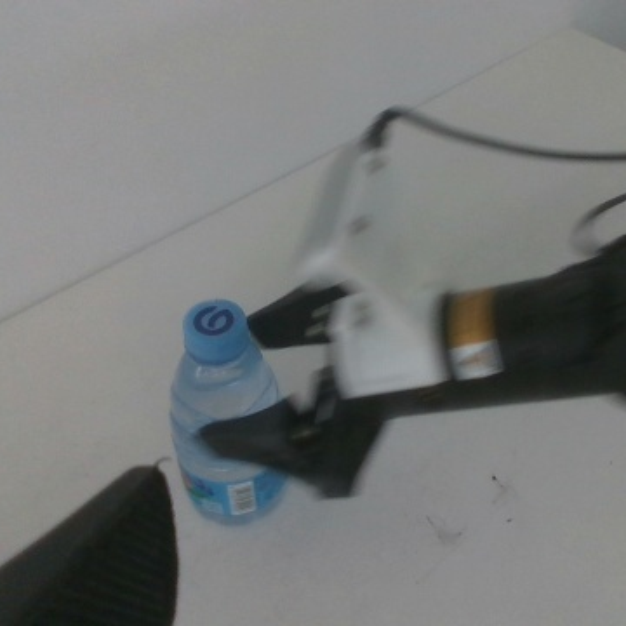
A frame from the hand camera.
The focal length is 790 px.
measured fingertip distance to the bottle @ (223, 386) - 0.294 metres
